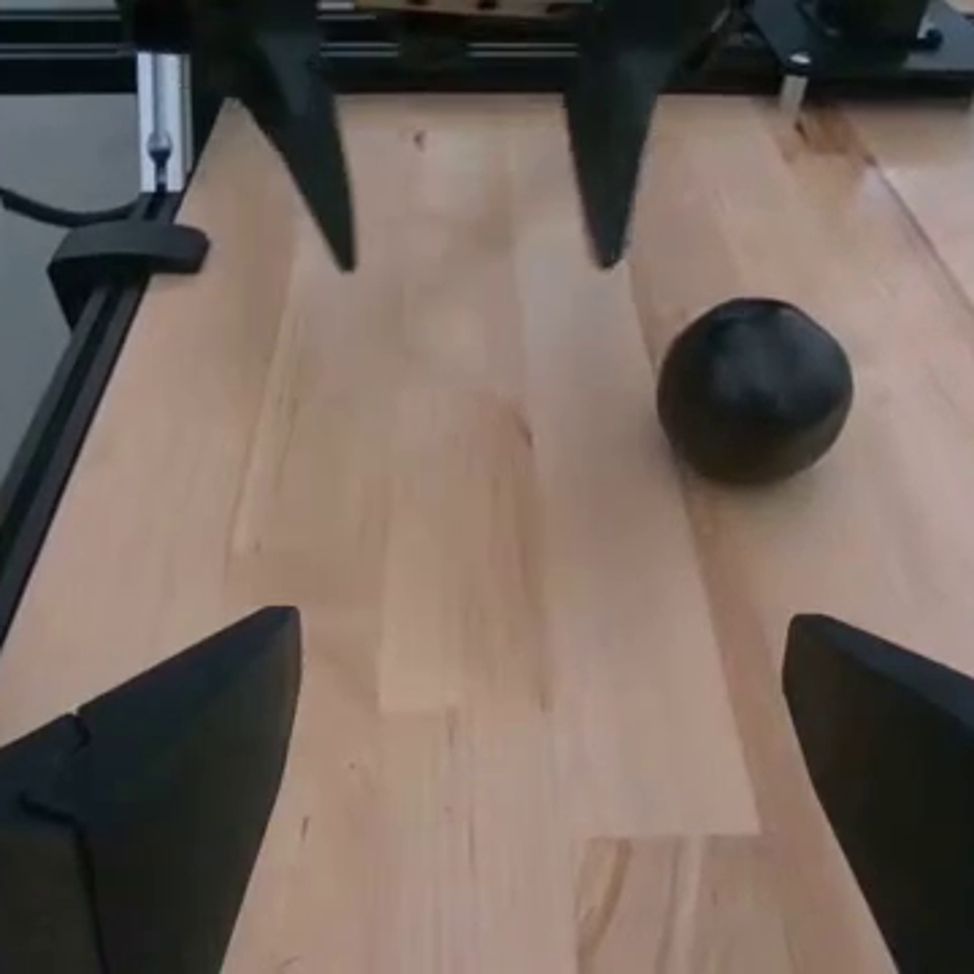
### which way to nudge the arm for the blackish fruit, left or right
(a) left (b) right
b

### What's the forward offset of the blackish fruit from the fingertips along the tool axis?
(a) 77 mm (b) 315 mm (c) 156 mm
c

